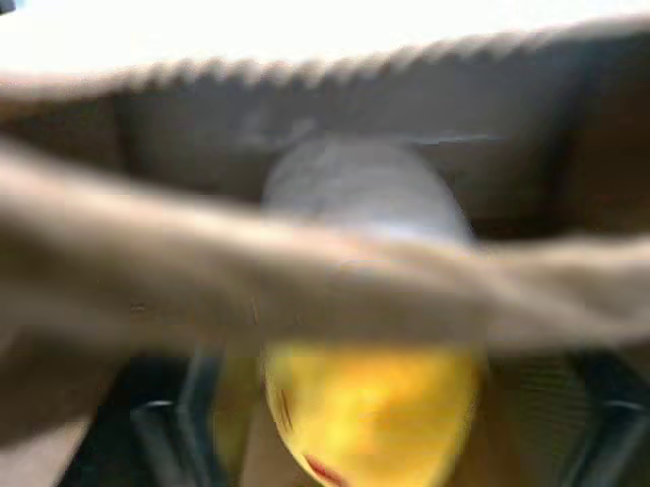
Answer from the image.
Question: How far into the scene is pixel [41, 300], counting from the camera (inches)? Leave out the unit.
Answer: 3.2

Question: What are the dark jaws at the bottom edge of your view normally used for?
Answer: They are normally used to grip and hold objects.

Question: What's the range from the camera to the point at [370, 406] (inches)? Leave out the unit.
Answer: 2.7

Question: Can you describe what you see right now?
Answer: My view is very blurry, with a wide beige band stretching across the middle and a bright white area along the top. Behind and below the band is a rounded shape, greyish above and bright yellow with a bit of red below. Dark gripper parts show at the lower left and right.

Question: Work out how far pixel [603, 282] is from the camera's viewpoint. (in inches) Leave out the unit.
Answer: 3.5

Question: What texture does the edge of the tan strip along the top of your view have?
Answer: A row of small ridges

